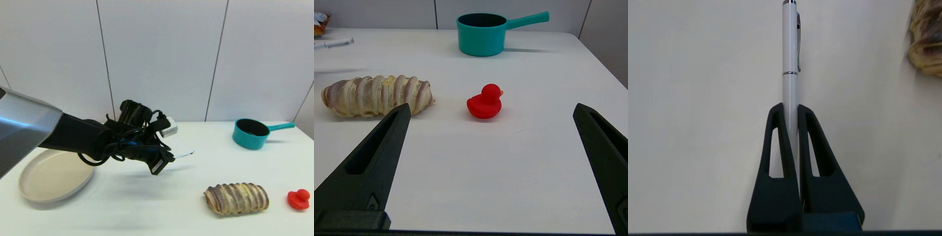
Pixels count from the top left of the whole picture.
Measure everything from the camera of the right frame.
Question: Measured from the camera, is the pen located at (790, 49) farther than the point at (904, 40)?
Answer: no

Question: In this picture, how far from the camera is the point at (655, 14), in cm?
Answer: Maybe 19.8 centimeters.

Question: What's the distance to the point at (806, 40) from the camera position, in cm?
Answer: About 18.8 centimeters.

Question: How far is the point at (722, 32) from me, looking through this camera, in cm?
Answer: I'd say 19.2 centimeters.

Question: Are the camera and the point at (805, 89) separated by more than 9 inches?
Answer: no

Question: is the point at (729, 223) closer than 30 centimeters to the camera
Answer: yes

